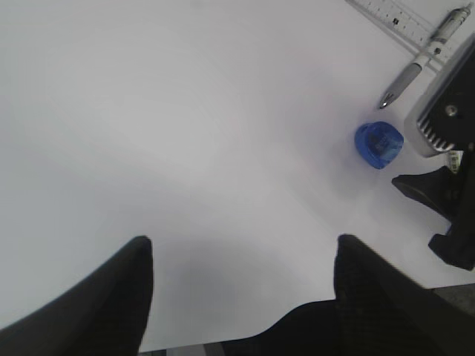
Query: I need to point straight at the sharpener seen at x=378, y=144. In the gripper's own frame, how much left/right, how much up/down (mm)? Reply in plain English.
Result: The in-plane displacement from the gripper axis to the sharpener seen at x=378, y=144 amounts to 120 millimetres to the right and 25 millimetres down.
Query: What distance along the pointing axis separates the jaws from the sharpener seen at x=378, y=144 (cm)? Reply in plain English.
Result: The remaining forward travel before the fingers are even with the sharpener seen at x=378, y=144 is 20.5 centimetres.
